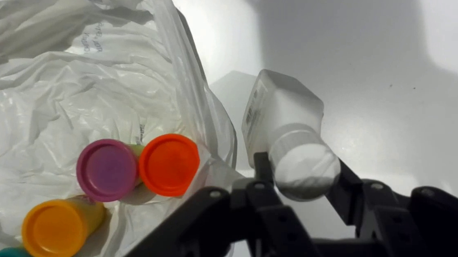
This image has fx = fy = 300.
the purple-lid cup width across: 2.0 inches
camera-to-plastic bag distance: 11.1 inches
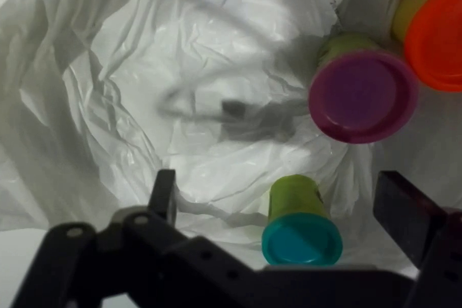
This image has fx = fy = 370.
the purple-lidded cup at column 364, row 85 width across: 2.0 inches
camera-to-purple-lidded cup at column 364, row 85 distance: 7.3 inches
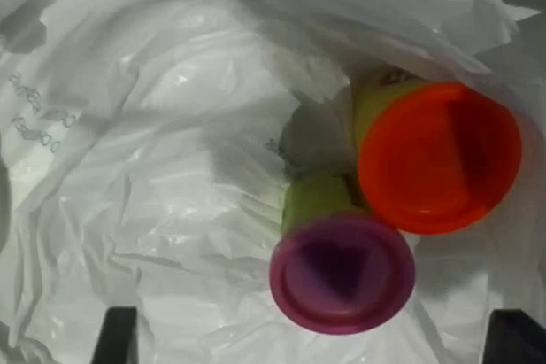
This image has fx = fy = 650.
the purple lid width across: 2.0 inches
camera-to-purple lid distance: 9.2 inches
